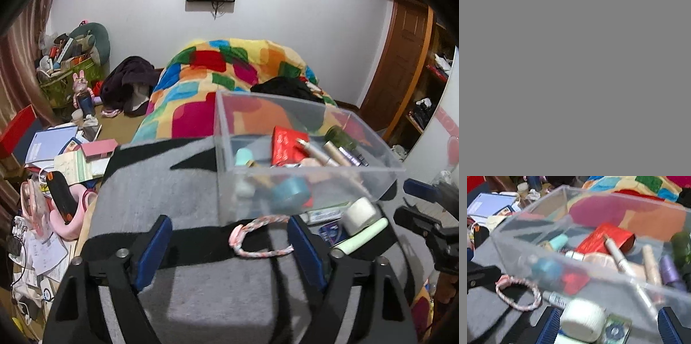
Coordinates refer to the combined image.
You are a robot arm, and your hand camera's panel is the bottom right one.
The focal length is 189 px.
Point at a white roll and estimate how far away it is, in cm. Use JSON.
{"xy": [583, 321], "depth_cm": 15.2}
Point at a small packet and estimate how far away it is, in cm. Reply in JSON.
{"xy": [616, 332], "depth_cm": 17.6}
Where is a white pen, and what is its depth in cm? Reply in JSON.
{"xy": [618, 256], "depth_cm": 23.2}
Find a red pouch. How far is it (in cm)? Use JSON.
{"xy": [598, 237], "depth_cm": 27.3}
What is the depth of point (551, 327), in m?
0.098
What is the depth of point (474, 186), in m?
0.846
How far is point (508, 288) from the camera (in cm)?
23.3
